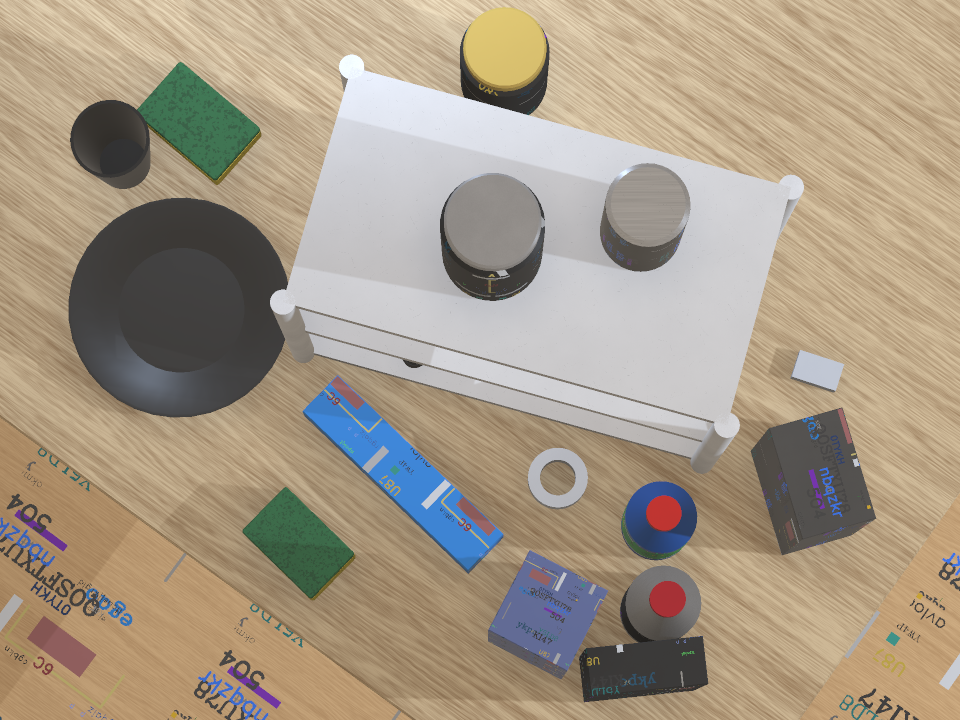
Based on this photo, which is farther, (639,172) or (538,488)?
(538,488)

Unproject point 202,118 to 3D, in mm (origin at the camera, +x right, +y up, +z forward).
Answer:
(-252, 219, 2712)

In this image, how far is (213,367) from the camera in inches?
106.38

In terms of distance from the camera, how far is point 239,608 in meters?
3.277

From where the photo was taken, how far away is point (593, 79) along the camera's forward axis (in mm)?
2745

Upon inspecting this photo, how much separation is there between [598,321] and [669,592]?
24.2cm

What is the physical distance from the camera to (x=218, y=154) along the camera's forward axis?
270.8 centimetres

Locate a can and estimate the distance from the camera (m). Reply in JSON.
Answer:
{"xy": [644, 217], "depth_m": 2.316}

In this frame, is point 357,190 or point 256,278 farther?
point 256,278

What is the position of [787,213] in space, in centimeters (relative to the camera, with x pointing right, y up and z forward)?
(25.7, 12.3, 250.4)

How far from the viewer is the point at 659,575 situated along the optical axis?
2.534m

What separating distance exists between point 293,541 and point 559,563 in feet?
0.787

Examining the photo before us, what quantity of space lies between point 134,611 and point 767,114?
97.5 centimetres

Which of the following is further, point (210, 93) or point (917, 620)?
point (917, 620)

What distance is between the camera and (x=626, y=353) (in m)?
2.424

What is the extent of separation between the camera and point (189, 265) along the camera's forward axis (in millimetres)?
2717

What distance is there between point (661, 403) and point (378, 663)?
1.372ft

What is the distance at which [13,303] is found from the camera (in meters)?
2.716

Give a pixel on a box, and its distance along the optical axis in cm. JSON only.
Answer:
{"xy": [812, 481], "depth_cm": 251.6}
